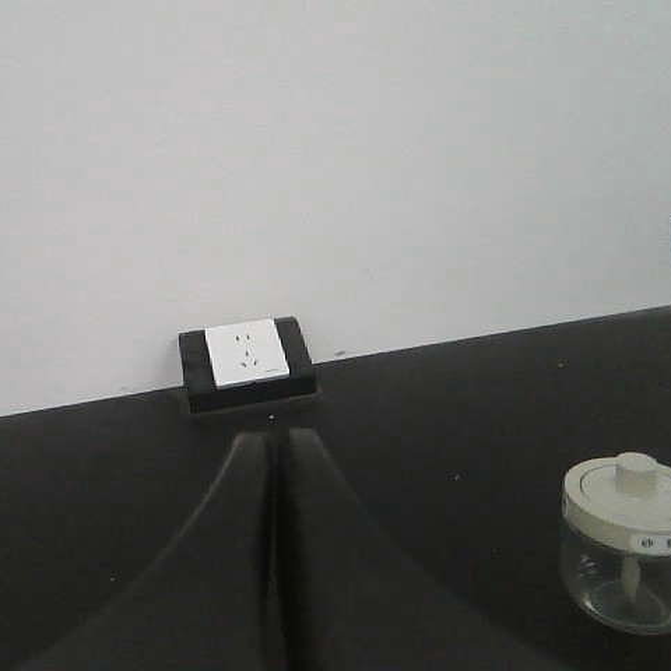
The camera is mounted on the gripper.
The jar is at a depth of 37.9 cm.
Compared with the fingertips, the jar sits off to the side by 20.0 cm to the right.
